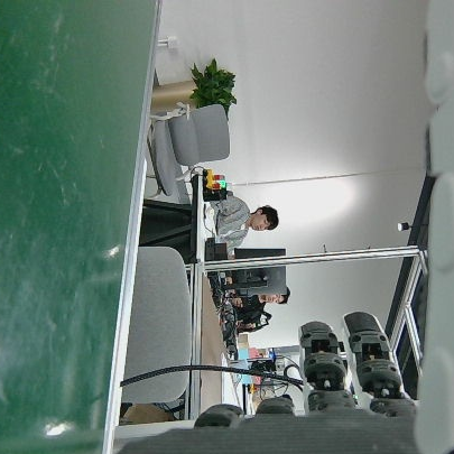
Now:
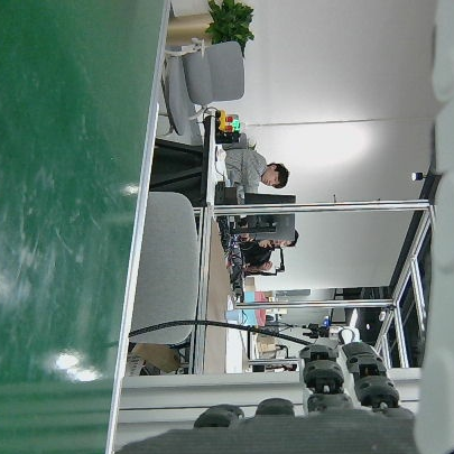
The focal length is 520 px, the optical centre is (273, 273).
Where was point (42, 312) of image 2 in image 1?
[22, 341]
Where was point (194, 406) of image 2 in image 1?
out of view
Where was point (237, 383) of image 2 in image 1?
hidden
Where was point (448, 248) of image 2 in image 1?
on the gripper
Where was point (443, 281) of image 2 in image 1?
on the gripper
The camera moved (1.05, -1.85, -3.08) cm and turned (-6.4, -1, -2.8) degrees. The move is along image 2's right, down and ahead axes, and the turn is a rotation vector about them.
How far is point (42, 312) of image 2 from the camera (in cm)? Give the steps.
Same point in image 1: (22, 341)
Lens distortion: small
Without the rotation = (22, 341) rotated by (6.4, 1, 2.8) degrees = (33, 270)
Shift in y = 270 - 312 = -42 px
Pixels from centre = 270 - 273 = -3 px
Depth = (focal length * move down - pixels from centre * move ahead) / shift = (520 * (-1.85) - (-3) * (-3.08)) / (-42) = (-962 - 9.24) / (-42) = -971.24 / (-42) = 23.1 cm
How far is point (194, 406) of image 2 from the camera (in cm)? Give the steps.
Same point in image 1: out of view, so can't triangulate
Depth ≈ 45.9 cm
